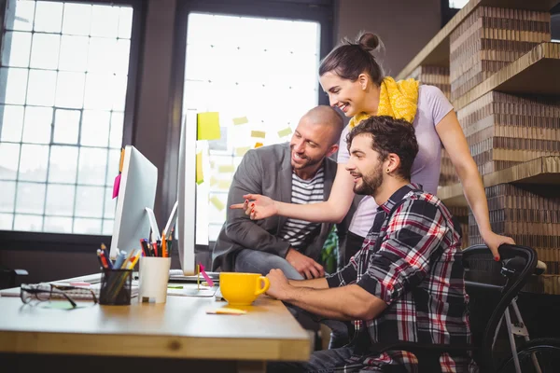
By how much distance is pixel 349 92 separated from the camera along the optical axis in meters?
1.88

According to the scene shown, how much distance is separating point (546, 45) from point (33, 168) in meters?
3.26

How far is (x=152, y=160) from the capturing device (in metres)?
3.75

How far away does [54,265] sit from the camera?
3641 millimetres

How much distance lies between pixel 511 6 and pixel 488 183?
2.64ft

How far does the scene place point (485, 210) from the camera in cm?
166

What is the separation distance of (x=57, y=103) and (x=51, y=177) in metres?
0.53

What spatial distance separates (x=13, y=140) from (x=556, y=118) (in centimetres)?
336

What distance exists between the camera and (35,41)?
392 centimetres

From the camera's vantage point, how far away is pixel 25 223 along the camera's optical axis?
3.76 meters

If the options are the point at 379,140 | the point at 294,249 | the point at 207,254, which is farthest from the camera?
the point at 207,254

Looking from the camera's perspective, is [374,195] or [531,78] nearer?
[374,195]

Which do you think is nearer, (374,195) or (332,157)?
(374,195)

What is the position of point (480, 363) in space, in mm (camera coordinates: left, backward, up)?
(-425, -1169, -375)

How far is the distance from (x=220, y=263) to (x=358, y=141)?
0.91 m

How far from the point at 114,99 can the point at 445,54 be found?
2257 mm

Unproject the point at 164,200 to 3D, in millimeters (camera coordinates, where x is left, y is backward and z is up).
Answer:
(796, -3807, -93)

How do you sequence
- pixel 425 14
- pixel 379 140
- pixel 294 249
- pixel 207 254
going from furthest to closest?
pixel 425 14 > pixel 207 254 > pixel 294 249 > pixel 379 140

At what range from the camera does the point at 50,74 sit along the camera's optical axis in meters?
3.91

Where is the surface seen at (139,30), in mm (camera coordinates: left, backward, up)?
(988, -3879, 1100)

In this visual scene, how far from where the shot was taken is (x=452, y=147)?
1.77 metres

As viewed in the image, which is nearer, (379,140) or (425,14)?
(379,140)

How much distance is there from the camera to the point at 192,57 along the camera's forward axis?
401 cm
